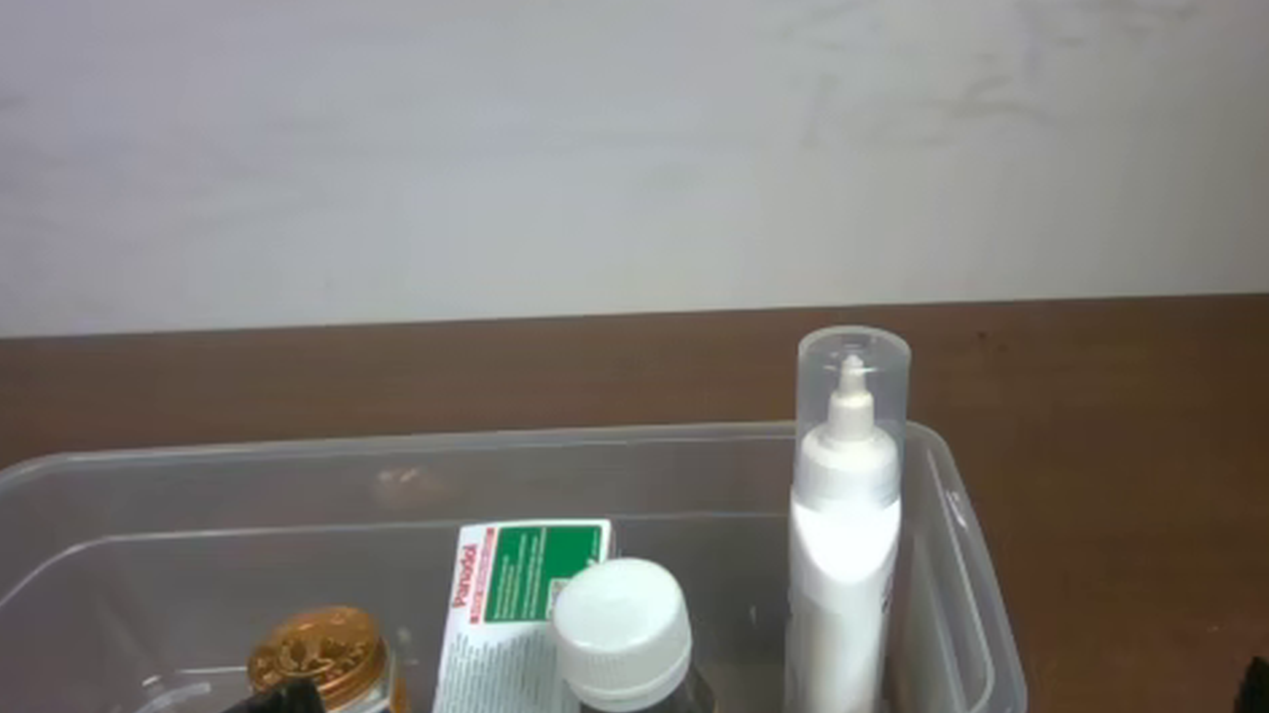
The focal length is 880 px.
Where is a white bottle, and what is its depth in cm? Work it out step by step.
Location: (853, 359)
Opposite edges: (792, 539), (896, 544)
Apparent span = √((896 - 792)² + (544 - 539)²) = 104 px
Actual span ≈ 2.9 cm
Distance from the camera = focal length · actual span / apparent span = 880 · 2.9 / 104 = 24.5 cm
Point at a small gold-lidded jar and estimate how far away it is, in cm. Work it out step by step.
Location: (321, 649)
Opposite edges: (248, 675), (399, 675)
Apparent span = 399 - 248 = 151 px
Actual span ≈ 4.5 cm
Distance from the camera = focal length · actual span / apparent span = 880 · 4.5 / 151 = 26.2 cm
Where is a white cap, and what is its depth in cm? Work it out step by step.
Location: (622, 620)
Opposite edges: (607, 561), (637, 708)
Apparent span = √((637 - 607)² + (708 - 561)²) = 150 px
Actual span ≈ 3.4 cm
Distance from the camera = focal length · actual span / apparent span = 880 · 3.4 / 150 = 19.9 cm
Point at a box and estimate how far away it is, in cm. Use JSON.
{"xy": [100, 579], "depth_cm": 31.9}
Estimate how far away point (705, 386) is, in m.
0.531
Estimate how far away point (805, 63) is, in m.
0.545
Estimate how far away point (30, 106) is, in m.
0.590
